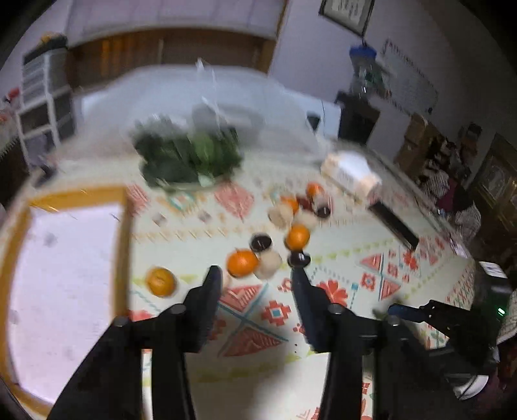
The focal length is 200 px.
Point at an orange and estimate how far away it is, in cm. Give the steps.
Pixel: (243, 261)
Edges: (228, 272), (254, 254)
Apparent size = √((254 - 228)² + (272 - 254)²) = 32 px
Real size ≈ 3.6 cm
Depth = focal length × real size / apparent size = 200 × 3.6 / 32 = 22.5 cm
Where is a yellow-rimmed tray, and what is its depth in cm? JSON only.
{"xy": [92, 197], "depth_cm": 23.1}
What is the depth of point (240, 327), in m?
0.19
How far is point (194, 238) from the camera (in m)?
0.26
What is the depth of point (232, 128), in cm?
37.7
